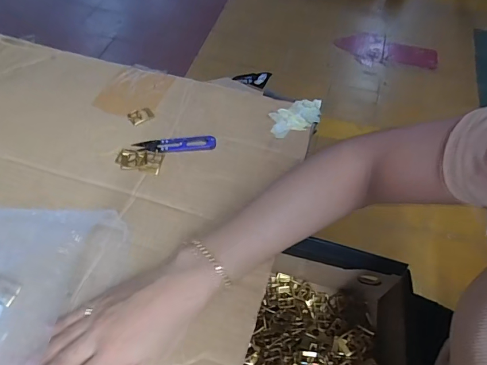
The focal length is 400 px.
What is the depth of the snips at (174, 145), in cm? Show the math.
Edge pixels: (131, 146), (216, 139)
Actual size ≈ 10.4 cm
Apparent size = √((216 - 131)² + (146 - 139)²) = 85 px
Depth = focal length × actual size / apparent size = 400 × 10.4 / 85 = 48.9 cm
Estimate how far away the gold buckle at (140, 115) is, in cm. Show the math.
Edge pixels: (129, 120), (152, 110)
Actual size ≈ 3.2 cm
Apparent size = √((152 - 129)² + (120 - 110)²) = 25 px
Depth = focal length × actual size / apparent size = 400 × 3.2 / 25 = 51.2 cm
